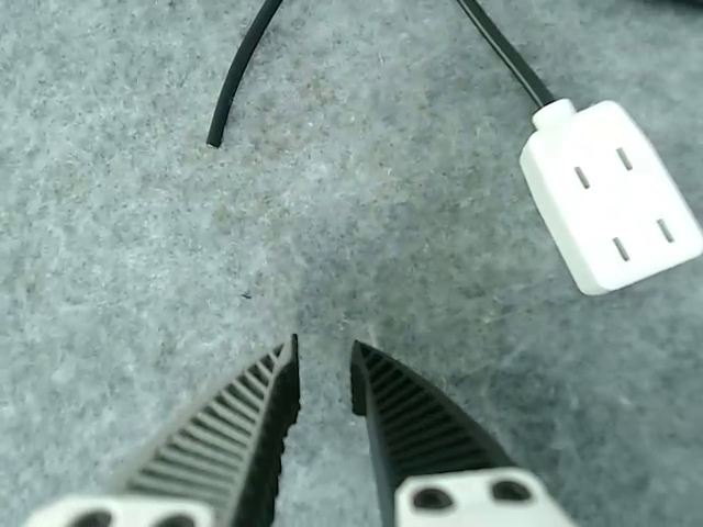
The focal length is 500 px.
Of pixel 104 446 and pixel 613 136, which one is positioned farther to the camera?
pixel 104 446

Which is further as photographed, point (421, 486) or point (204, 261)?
point (204, 261)

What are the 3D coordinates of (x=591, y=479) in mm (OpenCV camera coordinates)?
(64, 56, 128)

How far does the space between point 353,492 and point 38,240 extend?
0.432 feet

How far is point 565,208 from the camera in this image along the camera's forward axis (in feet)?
0.406

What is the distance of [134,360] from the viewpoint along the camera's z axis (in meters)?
0.157

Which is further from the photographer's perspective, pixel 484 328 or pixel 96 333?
pixel 96 333

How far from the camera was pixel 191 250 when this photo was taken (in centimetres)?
16.0

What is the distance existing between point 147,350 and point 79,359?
0.078ft

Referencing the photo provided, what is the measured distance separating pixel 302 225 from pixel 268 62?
58 millimetres

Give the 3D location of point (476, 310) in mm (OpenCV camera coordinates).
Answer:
(38, 14, 141)

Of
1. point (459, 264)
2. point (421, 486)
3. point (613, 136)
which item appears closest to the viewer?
point (421, 486)

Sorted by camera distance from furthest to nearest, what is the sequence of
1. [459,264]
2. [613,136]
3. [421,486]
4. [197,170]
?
[197,170], [459,264], [613,136], [421,486]

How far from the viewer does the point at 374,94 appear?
15.8 centimetres

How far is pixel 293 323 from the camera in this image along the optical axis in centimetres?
15.0

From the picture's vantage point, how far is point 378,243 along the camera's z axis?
0.150 metres

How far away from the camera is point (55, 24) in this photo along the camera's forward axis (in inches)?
7.34

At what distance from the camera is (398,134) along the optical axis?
6.08 inches

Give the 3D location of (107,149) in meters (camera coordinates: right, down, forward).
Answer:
(-0.080, -0.038, 0.173)

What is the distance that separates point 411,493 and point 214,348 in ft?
0.302

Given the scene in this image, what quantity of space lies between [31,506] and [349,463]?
10.2 centimetres

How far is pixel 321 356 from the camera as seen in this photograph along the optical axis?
0.146m
